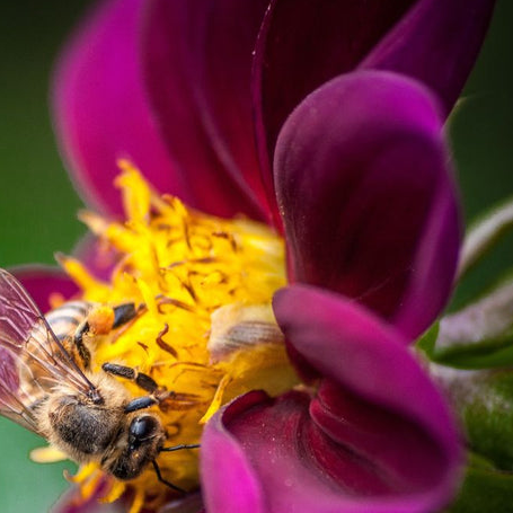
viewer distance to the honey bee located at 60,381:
8.2 cm.
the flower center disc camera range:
8.2 cm.
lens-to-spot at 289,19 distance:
7.6 cm.
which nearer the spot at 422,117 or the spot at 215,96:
The spot at 422,117.
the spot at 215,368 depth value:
8.0 cm.
